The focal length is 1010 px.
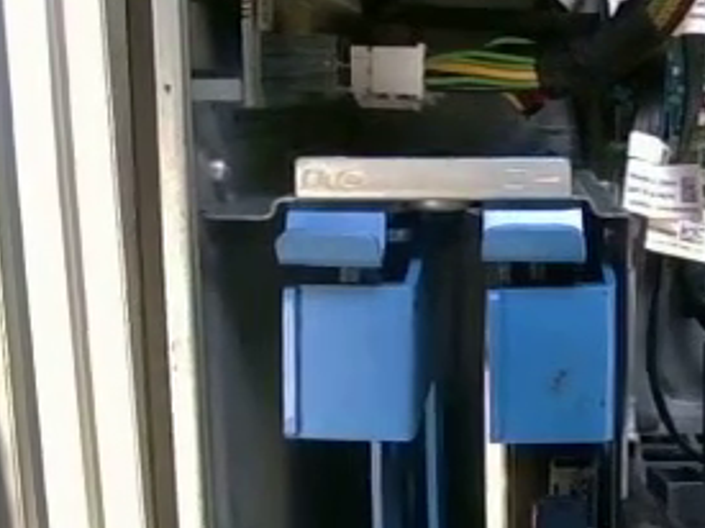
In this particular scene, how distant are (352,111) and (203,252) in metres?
0.072

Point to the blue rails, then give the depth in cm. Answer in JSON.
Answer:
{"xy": [449, 337], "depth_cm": 20.3}

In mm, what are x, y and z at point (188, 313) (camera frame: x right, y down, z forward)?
(-24, 7, 160)

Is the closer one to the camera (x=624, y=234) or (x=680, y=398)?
(x=624, y=234)

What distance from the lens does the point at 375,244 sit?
0.164 m

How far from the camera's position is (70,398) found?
36.0 cm

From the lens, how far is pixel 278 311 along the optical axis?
0.645 feet

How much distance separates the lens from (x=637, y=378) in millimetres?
309

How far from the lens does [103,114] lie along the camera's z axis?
0.341 meters

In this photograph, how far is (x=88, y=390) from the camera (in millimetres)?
358

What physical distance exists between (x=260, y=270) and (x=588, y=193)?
0.059 m

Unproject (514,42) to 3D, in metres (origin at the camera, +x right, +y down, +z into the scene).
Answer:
(0.037, -0.051, 0.230)

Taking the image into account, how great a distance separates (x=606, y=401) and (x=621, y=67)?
9.2cm

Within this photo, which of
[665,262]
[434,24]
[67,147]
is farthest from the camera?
[67,147]

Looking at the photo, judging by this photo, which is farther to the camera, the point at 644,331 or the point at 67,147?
the point at 67,147

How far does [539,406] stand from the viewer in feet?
0.548

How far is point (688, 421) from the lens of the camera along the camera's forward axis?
308mm

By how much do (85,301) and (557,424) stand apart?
222 mm
